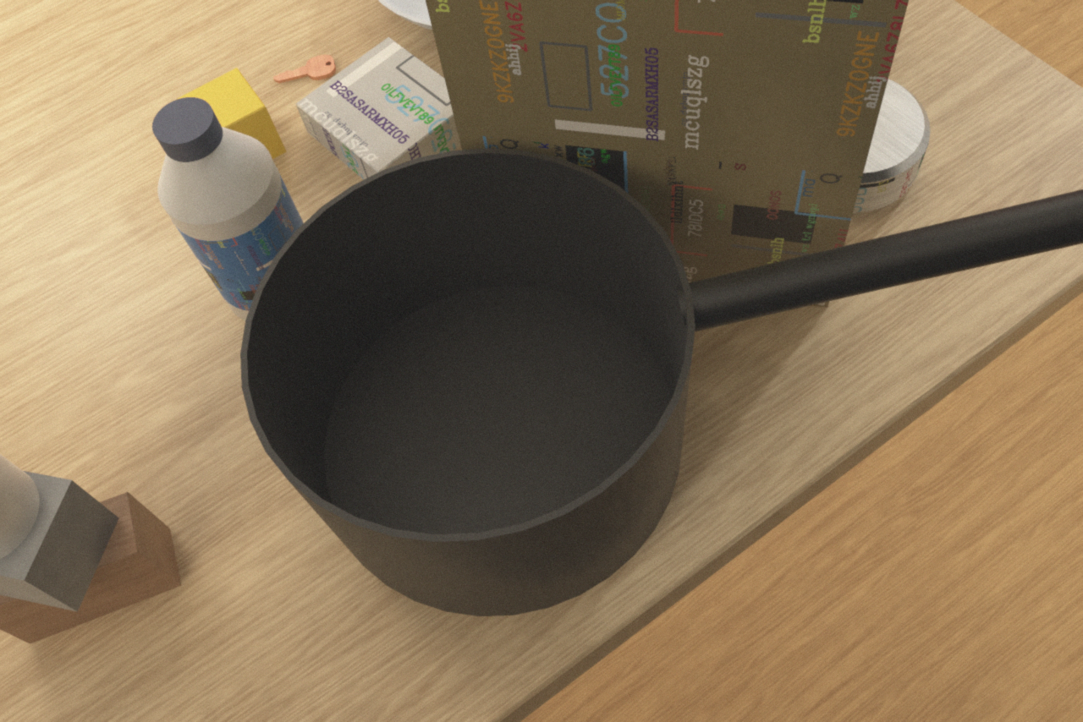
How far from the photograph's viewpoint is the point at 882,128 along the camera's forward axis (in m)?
0.585

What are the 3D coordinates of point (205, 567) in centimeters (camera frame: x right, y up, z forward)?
(-17.3, -10.6, 53.1)

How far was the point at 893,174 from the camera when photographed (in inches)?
22.53

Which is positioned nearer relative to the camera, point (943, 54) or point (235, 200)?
point (235, 200)

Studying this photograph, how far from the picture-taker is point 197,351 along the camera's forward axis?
59.8 centimetres

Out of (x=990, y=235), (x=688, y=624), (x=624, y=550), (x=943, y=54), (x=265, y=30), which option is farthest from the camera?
(x=688, y=624)

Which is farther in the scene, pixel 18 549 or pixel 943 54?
pixel 943 54

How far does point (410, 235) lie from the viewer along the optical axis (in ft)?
1.775

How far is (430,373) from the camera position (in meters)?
0.570

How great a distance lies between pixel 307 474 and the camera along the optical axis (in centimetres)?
50.2

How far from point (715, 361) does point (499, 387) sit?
11.8 cm

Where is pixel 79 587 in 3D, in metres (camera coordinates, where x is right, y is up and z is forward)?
(-0.210, -0.103, 0.470)

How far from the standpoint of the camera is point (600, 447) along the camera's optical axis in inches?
21.19

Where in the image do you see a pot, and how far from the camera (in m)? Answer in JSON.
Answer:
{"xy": [522, 363], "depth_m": 0.568}

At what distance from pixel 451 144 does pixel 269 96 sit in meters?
0.141

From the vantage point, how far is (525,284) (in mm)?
591

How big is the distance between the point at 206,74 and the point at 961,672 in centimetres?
102.2

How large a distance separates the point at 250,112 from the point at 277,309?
198 mm

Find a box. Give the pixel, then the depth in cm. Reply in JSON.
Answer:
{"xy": [382, 112], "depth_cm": 63.9}
